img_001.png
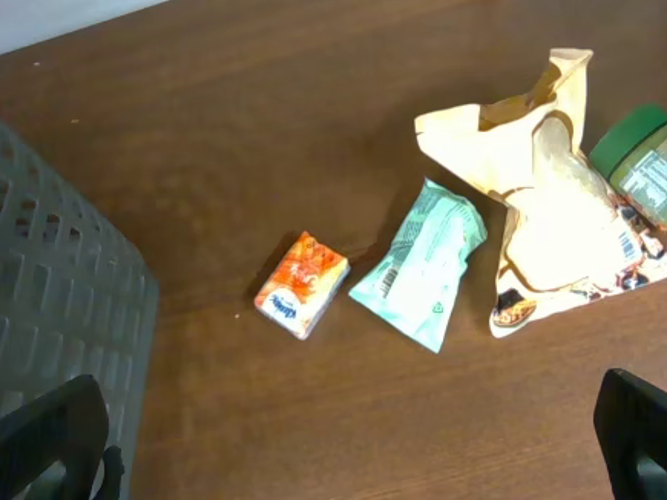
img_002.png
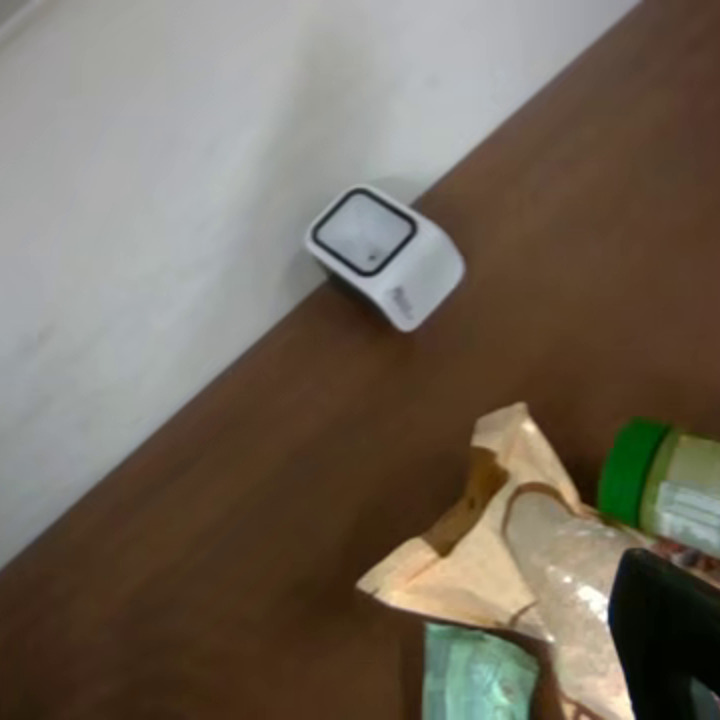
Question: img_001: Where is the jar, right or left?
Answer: right

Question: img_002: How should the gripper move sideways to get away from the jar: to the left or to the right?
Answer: left

